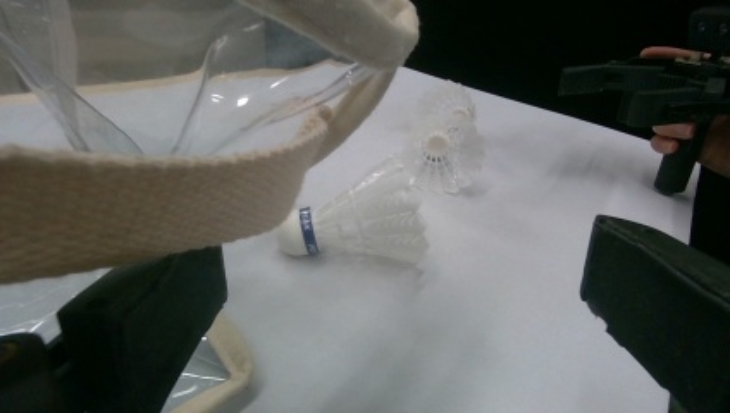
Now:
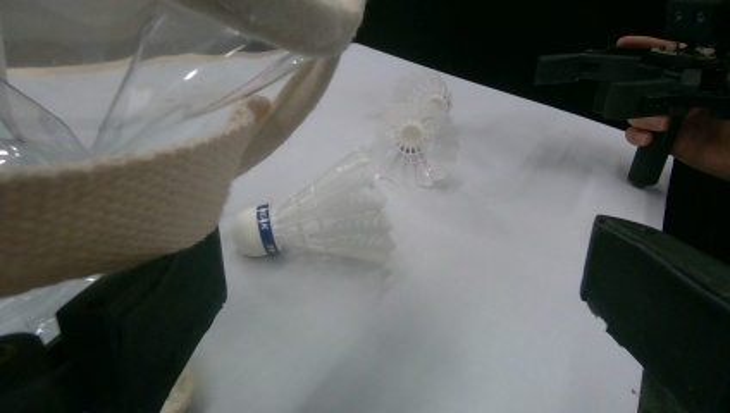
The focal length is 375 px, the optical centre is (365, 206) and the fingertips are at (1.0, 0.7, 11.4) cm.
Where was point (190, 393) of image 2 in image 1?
[249, 373]
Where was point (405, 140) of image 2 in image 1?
[431, 150]
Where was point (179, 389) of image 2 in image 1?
[239, 369]
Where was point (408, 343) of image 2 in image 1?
[441, 336]
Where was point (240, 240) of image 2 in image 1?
[283, 240]
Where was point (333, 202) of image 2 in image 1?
[370, 204]
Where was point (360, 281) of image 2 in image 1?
[395, 279]
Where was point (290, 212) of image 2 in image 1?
[329, 214]
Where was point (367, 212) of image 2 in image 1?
[403, 213]
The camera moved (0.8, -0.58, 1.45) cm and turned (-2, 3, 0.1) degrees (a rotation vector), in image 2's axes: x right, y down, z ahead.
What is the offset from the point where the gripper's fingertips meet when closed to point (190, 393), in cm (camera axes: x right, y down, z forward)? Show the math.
In image 1: (249, 373)
Lens distortion: small
With the camera's turn undone = (249, 373) rotated by (2, -3, -0.1) degrees = (229, 361)
Disparity in x = 229 - 190 = 39 px
Pixels from centre = 229 - 365 = -136 px
Depth = (focal length × move right - pixels from centre × move ahead) / disparity = (375 × 0.8 - (-136) × 1.45) / 39 = (300 - (-197.2)) / 39 = 497.2 / 39 = 12.7 cm
Right of the camera = (x - centre x) × depth / focal length = (190 - 365) × 12.7 / 375 = -5.9 cm
Down from the camera = (y - centre y) × depth / focal length = (393 - 206) × 12.7 / 375 = 6.3 cm
Offset = (right, down, depth) - fingertips = (-5.9, 6.3, 12.7) - (1.0, 0.7, 11.4) = (-6.9, 5.6, 1.3) cm
Would closing now pinch that exact spot? no
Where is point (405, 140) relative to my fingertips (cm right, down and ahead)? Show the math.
In image 1: (431, 150)
Lens distortion: small
With the camera's turn undone = (431, 150) rotated by (2, -3, -0.1) degrees = (411, 137)
Disparity in x = 411 - 405 = 6 px, too small to triangulate
Estimated depth ≈ 32.2 cm
Right of the camera = (x - centre x) × depth / focal length = (405 - 365) × 32.2 / 375 = 3.4 cm
Down from the camera = (y - centre y) × depth / focal length = (140 - 206) × 32.2 / 375 = -5.7 cm
Offset = (right, down, depth) - fingertips = (3.4, -5.7, 32.2) - (1.0, 0.7, 11.4) = (2.4, -6.4, 20.8) cm
Would closing now pinch that exact spot? no
